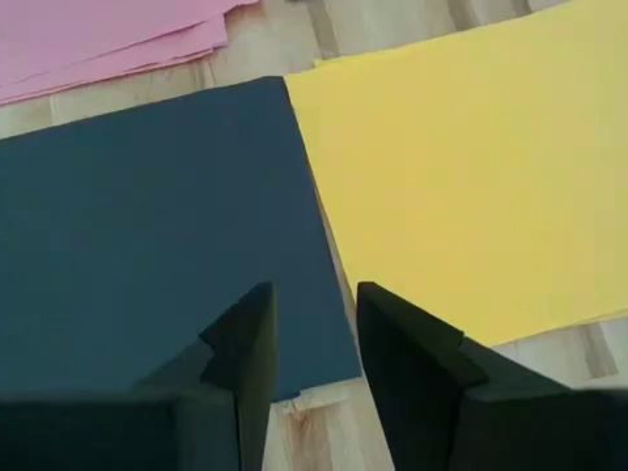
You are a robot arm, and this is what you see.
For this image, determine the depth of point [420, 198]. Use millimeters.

315 mm, roughly.

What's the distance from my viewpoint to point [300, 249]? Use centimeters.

About 30.2 cm.

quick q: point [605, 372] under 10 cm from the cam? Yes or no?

no

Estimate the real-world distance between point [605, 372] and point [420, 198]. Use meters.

I'd say 0.166 m.

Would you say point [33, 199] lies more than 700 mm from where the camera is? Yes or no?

no

